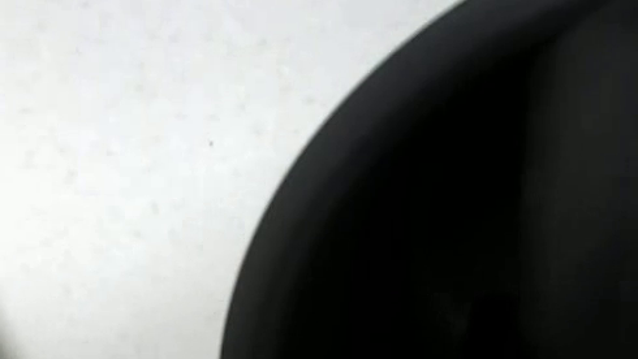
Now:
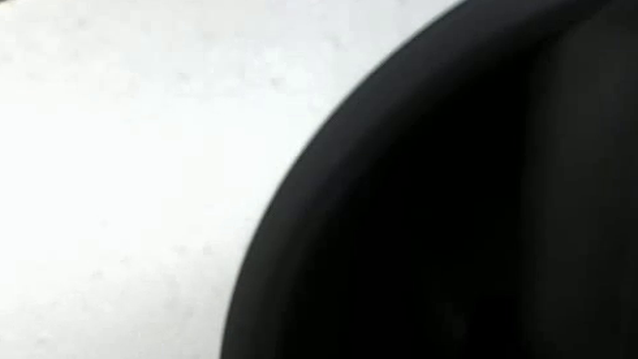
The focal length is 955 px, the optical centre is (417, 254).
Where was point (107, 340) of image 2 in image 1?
[82, 110]
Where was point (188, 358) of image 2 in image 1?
[152, 134]
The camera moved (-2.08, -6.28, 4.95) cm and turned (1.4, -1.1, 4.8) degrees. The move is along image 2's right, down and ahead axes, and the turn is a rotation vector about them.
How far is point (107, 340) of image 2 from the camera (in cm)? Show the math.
In image 1: (82, 110)
Lens distortion: small
With the camera's turn undone = (82, 110) rotated by (-1.4, 1.1, -4.8) degrees = (94, 162)
Shift in y = 162 - 340 = -178 px
Pixels from centre = 162 - 254 = -92 px
Depth = (focal length × move down - pixels from centre × move ahead) / shift = (955 × (-6.28) - (-92) × 4.95) / (-178) = (-5997.4 - (-455.4)) / (-178) = -5542 / (-178) = 31.1 cm
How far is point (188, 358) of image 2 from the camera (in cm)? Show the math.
In image 1: (152, 134)
Lens distortion: small
With the camera's turn undone = (152, 134) rotated by (-1.4, 1.1, -4.8) degrees = (164, 180)
Shift in y = 180 - 358 = -178 px
Pixels from centre = 180 - 254 = -74 px
Depth = (focal length × move down - pixels from centre × move ahead) / shift = (955 × (-6.28) - (-74) × 4.95) / (-178) = (-5997.4 - (-366.3)) / (-178) = -5631.1 / (-178) = 31.6 cm
